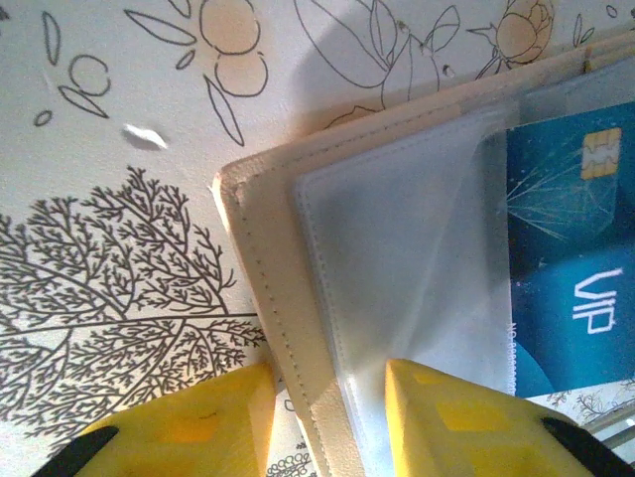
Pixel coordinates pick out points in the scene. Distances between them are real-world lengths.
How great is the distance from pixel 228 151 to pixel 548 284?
91mm

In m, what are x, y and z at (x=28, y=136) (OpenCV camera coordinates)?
(-0.046, -0.016, 0.060)

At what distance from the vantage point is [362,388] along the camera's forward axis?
100 millimetres

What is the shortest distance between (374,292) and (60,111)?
0.07 metres

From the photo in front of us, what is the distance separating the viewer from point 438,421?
0.06m

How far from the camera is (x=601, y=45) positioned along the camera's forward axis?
105 millimetres

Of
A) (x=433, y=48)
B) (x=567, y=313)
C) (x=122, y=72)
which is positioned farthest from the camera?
(x=567, y=313)

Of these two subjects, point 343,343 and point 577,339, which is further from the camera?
point 577,339

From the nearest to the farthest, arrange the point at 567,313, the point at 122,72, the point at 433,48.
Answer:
the point at 122,72
the point at 433,48
the point at 567,313

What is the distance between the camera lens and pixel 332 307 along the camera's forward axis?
0.09 metres

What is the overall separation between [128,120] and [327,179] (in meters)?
0.04

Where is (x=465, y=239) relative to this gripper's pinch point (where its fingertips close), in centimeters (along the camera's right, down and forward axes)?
(3.5, -3.4, 0.5)

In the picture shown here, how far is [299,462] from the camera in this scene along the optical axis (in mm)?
106

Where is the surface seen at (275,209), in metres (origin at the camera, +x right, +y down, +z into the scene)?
(-0.009, -0.006, 0.078)

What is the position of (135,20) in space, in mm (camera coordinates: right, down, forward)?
(-30, -35, 61)

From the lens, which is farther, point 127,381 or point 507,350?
point 507,350

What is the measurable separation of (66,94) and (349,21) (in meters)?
0.05

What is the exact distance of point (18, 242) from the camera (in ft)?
0.21

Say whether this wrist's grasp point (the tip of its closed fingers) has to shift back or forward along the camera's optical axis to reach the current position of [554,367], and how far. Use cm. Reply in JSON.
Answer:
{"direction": "forward", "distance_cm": 2.4}

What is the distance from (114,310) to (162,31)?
2.00 inches

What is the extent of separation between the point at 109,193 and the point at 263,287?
0.03 meters

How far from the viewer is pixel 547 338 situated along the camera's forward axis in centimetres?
11.3

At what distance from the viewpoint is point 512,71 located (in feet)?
0.30

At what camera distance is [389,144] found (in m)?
0.08

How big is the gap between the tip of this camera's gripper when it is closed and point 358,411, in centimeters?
1.6

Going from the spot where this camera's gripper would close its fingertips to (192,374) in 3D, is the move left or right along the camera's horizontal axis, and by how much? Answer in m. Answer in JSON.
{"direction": "left", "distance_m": 0.030}

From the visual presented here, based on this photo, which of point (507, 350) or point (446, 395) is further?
point (507, 350)
